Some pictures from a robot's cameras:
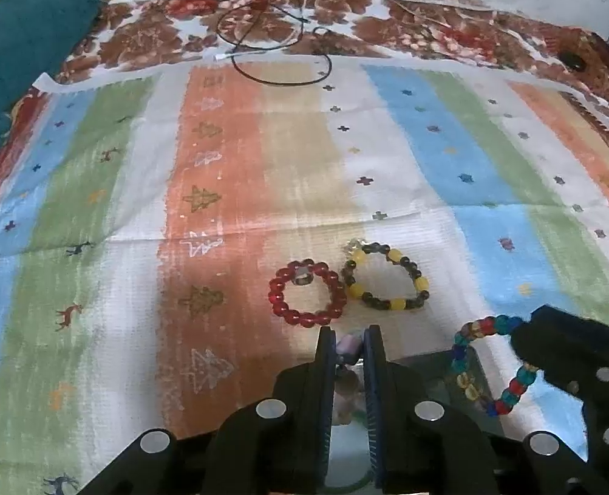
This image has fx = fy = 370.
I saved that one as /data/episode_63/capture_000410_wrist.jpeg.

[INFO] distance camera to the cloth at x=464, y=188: 437 mm
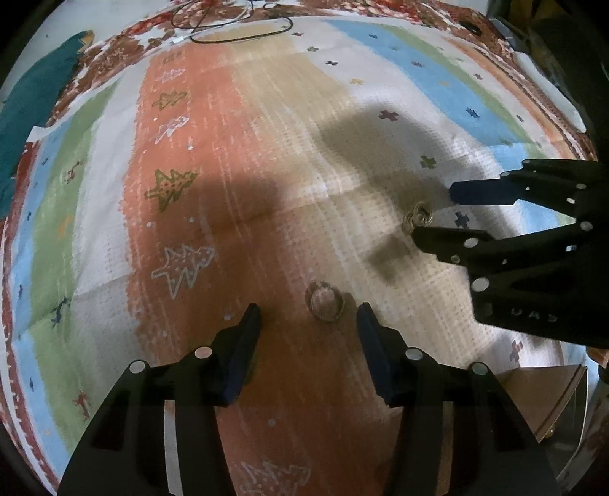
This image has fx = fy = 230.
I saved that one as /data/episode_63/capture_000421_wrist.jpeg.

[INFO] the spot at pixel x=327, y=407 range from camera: 103 mm
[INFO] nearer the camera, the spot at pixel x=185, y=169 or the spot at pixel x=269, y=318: the spot at pixel x=269, y=318
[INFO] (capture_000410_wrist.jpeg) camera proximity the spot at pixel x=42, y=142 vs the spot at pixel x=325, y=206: the spot at pixel x=325, y=206
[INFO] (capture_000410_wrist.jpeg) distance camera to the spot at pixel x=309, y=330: 314 mm
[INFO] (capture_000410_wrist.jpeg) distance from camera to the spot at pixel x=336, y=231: 385 mm
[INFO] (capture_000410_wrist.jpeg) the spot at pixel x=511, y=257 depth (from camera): 372 mm
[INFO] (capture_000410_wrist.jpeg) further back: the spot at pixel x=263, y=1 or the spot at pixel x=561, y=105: the spot at pixel x=263, y=1
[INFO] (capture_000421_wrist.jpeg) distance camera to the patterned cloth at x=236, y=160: 153 mm
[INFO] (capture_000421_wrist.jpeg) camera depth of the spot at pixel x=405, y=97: 190 mm
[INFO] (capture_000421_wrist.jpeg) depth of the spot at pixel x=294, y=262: 130 mm
